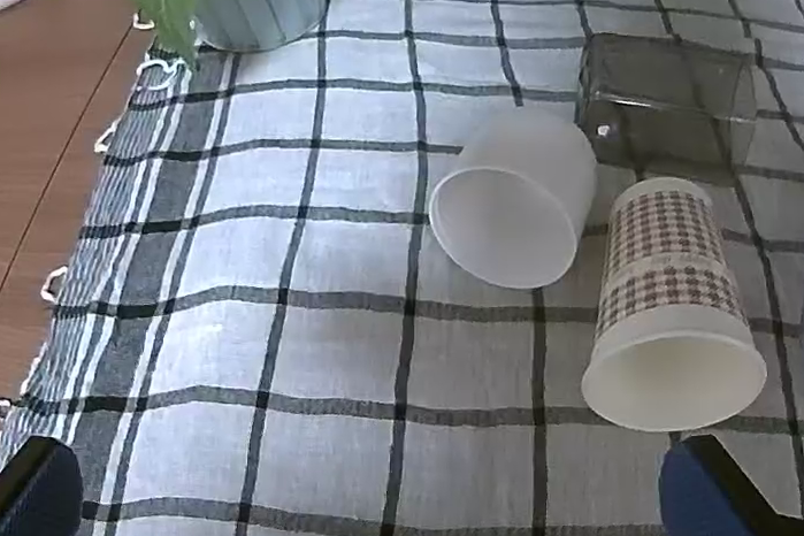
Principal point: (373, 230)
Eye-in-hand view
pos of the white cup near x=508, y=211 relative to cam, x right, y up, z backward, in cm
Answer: (6.0, 1.3, -30.1)
